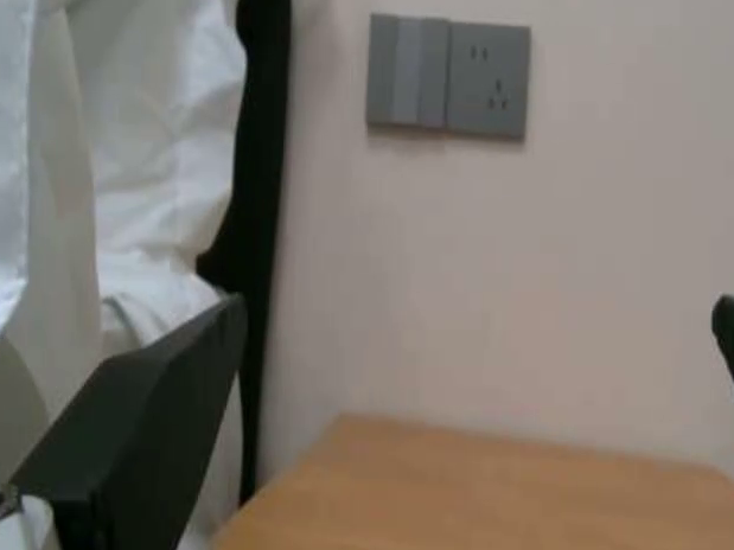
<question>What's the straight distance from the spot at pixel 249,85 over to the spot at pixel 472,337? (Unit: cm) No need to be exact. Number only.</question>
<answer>30</answer>
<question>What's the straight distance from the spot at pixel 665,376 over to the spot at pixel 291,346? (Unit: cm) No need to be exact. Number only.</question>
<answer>40</answer>
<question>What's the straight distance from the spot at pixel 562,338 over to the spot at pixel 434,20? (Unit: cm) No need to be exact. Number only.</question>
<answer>29</answer>
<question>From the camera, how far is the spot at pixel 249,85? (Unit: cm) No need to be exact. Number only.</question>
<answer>60</answer>
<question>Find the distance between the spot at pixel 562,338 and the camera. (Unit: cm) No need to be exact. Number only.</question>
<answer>59</answer>
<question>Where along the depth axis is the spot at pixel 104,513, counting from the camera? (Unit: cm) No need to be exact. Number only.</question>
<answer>8</answer>
